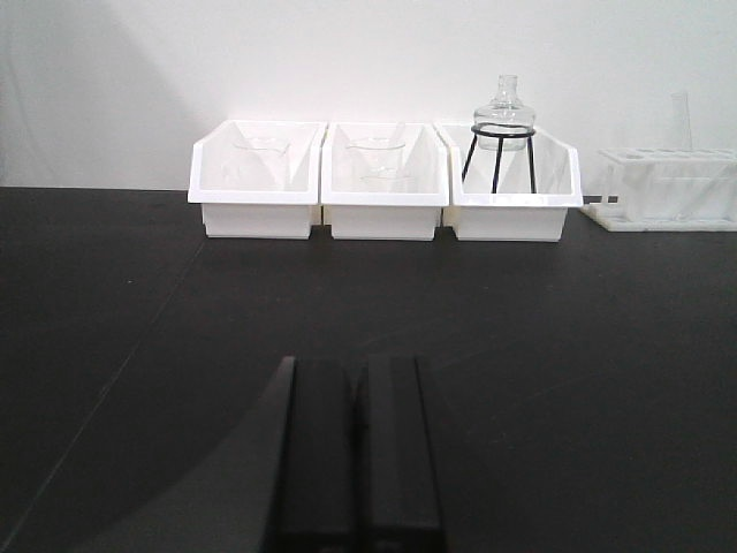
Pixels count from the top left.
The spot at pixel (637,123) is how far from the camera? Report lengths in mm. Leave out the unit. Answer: 863
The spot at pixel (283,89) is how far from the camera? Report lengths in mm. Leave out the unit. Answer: 839
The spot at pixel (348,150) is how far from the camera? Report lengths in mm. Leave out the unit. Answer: 746
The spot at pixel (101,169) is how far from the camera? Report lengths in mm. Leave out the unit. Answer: 883
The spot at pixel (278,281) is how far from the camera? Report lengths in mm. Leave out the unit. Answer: 596
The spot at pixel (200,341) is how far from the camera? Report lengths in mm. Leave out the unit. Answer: 481
